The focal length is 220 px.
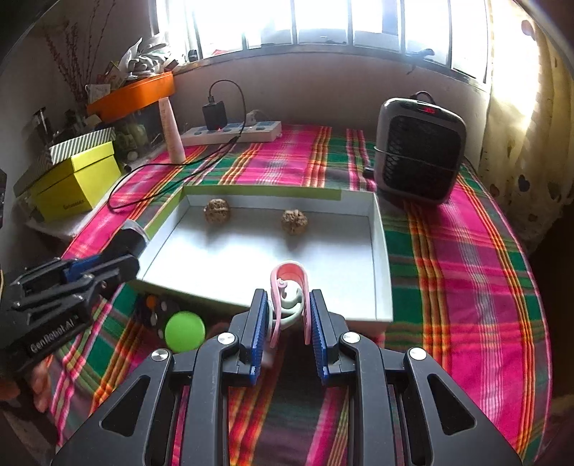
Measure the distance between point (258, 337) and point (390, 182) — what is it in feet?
0.830

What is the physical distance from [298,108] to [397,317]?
0.540 meters

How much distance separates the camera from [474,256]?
0.631 feet

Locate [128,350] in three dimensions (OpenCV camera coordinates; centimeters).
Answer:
(-14.7, 10.3, 15.0)

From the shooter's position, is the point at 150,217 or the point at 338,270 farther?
the point at 150,217

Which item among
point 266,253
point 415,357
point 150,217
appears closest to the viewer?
point 415,357

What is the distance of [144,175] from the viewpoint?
0.389 m

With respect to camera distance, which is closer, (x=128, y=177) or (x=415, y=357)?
(x=415, y=357)

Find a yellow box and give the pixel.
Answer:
(75, 182)

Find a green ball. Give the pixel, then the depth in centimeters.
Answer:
[184, 331], 13.8 centimeters

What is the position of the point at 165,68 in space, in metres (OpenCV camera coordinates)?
(-0.334, -0.480, 0.405)

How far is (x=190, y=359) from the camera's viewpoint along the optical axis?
6.9 centimetres

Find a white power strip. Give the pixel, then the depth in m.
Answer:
(233, 133), 0.427 m

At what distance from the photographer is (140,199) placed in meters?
0.320

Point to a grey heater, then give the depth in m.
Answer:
(419,147), 0.207 m

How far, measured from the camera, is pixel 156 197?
31.9cm

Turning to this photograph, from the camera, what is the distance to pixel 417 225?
233 millimetres

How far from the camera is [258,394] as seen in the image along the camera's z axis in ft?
0.427

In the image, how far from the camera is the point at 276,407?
123 millimetres

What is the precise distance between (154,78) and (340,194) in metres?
0.561

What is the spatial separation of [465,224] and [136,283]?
1.303 ft

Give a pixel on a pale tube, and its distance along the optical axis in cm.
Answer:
(172, 128), 34.9 cm
